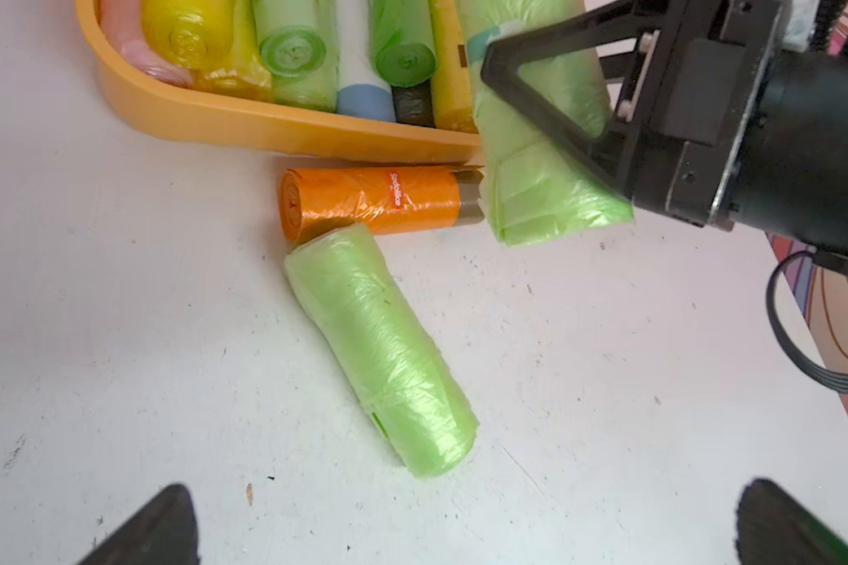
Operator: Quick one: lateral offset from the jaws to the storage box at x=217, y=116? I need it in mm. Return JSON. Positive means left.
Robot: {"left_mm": 133}
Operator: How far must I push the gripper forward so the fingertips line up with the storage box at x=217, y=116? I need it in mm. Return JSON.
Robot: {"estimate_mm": 226}
